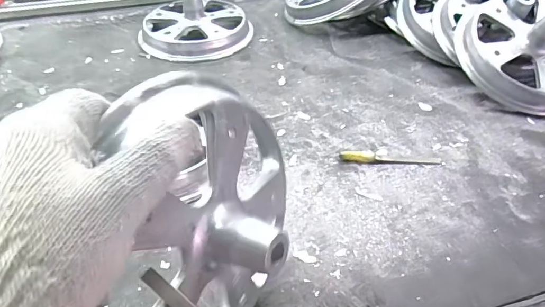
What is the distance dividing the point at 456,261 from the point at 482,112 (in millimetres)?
274

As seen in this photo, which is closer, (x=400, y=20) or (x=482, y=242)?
(x=482, y=242)

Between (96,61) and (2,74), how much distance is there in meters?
0.143

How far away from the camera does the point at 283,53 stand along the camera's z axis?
0.720 m

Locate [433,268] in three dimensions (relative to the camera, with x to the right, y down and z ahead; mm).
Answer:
(159, 113, 406)

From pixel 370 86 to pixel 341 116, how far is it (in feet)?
0.314

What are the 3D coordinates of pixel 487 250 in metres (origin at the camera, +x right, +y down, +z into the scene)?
(0.219, 0.098, 0.419)

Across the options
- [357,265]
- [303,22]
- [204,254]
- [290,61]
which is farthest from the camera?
[303,22]

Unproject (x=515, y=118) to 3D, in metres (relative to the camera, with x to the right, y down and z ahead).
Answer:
(0.341, -0.050, 0.580)

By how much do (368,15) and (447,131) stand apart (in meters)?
0.345

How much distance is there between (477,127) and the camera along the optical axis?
0.566m

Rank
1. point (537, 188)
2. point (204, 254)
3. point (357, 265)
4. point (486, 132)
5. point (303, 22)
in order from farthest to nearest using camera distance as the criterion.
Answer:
point (303, 22)
point (486, 132)
point (537, 188)
point (357, 265)
point (204, 254)

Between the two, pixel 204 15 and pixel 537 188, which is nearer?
pixel 537 188

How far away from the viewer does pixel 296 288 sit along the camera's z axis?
38.8cm

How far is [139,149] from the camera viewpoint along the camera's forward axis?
0.204 meters

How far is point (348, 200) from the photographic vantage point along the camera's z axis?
18.53 inches

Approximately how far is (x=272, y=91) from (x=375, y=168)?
0.697 feet

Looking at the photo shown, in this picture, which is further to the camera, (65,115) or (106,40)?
(106,40)

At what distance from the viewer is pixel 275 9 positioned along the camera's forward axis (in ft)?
2.790

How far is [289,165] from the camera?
0.512 m

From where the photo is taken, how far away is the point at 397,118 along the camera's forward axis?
58.4 centimetres

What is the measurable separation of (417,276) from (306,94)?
32.3 cm

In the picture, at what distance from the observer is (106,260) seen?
18.0 centimetres
